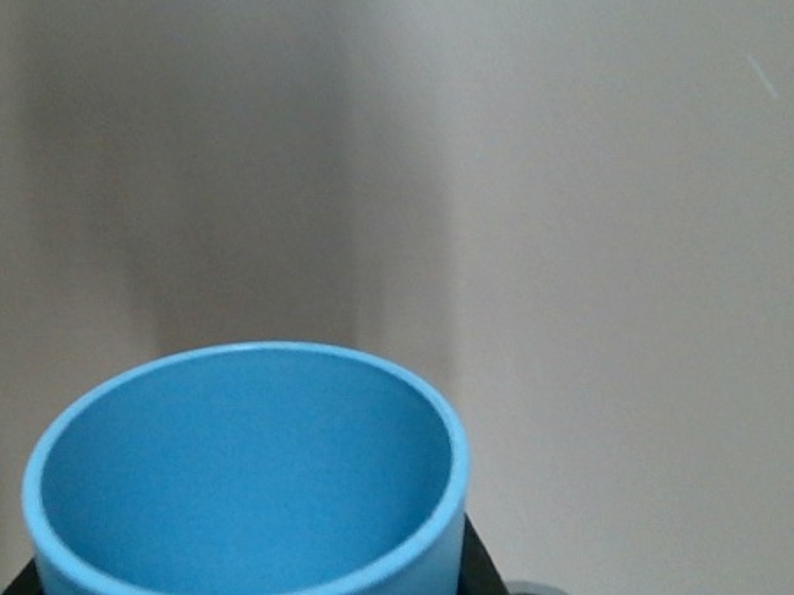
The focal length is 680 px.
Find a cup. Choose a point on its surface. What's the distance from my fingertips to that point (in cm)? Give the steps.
Where the fingertips would meet: at (269, 553), depth ≈ 16.4 cm
Cup: at (245, 506), depth ≈ 16.4 cm
Ahead = object depth - fingertip depth = 16.4 - 16.4 = 0.0 cm
Right of the fingertips ≈ -0.6 cm
Down from the fingertips ≈ -1.1 cm
Straight-line distance = √(ahead² + right² + down²) = √(0.0² + (-0.6)² + (-1.1)²) = 1.3 cm
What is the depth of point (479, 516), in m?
0.218
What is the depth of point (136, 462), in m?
0.149
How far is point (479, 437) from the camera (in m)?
0.216
